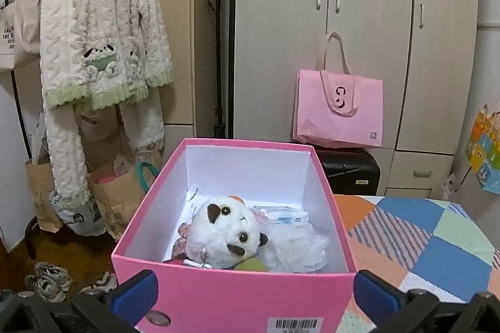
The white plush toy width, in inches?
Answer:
3.2 inches
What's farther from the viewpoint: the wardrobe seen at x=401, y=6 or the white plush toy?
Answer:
The wardrobe
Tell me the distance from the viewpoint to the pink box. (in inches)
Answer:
9.9 inches
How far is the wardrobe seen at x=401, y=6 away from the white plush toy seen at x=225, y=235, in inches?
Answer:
46.0 inches
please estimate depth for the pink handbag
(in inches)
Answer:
40.3 inches
